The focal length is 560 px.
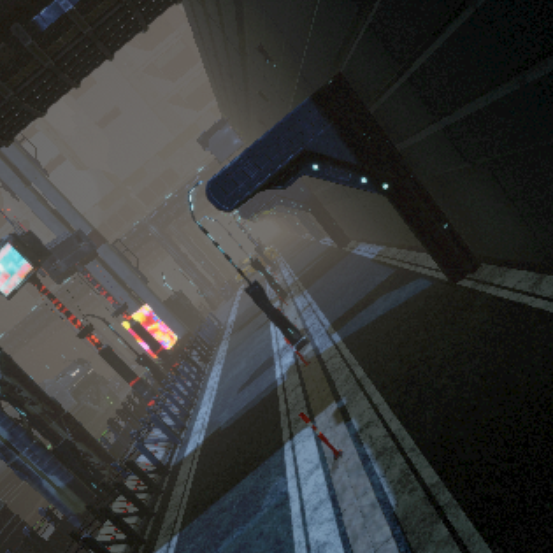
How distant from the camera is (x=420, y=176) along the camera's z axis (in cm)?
1151

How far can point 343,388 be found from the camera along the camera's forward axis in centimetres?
1167

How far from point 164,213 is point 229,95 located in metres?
35.9

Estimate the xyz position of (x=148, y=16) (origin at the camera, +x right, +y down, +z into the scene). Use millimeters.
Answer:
(-3551, -7388, 17799)

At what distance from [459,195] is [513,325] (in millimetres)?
3416

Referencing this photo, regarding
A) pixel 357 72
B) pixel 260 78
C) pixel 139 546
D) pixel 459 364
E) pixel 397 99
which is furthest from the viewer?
pixel 260 78

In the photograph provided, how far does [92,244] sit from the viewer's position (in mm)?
31258

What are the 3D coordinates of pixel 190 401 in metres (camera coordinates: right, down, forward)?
(-3.24, 4.89, 21.96)

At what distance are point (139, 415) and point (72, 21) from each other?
1772cm

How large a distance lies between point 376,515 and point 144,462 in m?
11.5

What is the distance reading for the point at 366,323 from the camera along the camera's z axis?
1455 cm

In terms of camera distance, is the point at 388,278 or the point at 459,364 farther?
the point at 388,278

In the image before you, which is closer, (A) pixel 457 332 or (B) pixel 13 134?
(A) pixel 457 332

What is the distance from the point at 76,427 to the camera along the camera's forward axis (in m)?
19.5

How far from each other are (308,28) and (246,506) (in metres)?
9.66

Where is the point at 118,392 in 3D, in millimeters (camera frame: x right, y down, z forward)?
(-15411, 11758, 57564)

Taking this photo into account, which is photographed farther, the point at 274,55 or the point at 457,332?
the point at 274,55

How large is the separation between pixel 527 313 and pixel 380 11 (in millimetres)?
4911

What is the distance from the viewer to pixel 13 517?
59.9ft

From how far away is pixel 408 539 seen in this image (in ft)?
19.5

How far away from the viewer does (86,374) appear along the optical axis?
155 ft

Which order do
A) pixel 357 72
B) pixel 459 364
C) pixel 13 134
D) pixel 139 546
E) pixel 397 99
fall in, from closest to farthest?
pixel 459 364 < pixel 397 99 < pixel 357 72 < pixel 139 546 < pixel 13 134

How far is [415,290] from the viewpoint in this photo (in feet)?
45.6
